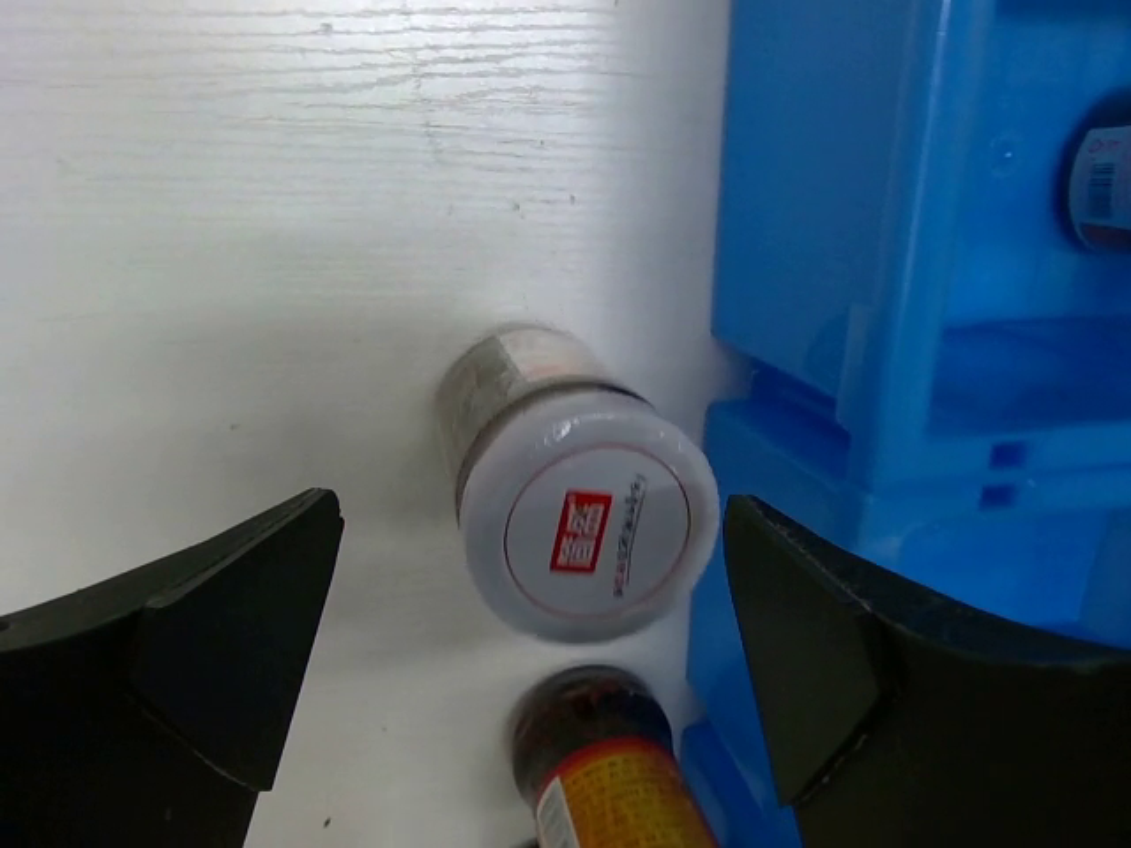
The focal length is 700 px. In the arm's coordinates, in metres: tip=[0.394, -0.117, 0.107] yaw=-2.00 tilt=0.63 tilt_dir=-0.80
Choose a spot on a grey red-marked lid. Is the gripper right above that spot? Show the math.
Grey red-marked lid: pixel (591, 502)
Where the gripper would land: (522, 500)
Error right in the picture ≈ 0.016 m
Error up in the picture ≈ -0.001 m
Picture right, in the arm's axes = (cos(yaw), sin(yaw)) = (cos(-2.00), sin(-2.00)) = (-0.416, -0.909)
Picture up, in the arm's axes = (-sin(yaw), cos(yaw)) = (0.909, -0.416)
Move = error right × picture right + error up × picture up = 0.016 × (-0.416, -0.909) + (-0.001) × (0.909, -0.416) = (-0.008, -0.014) m
New position = tip + move = (0.394, -0.117) + (-0.008, -0.014) = (0.386, -0.131) m
Distance to move = √((-0.008)² + (-0.014)²) = 0.016 m
Lined up (within 0.02 m)? 0.016 < 0.02, so yes
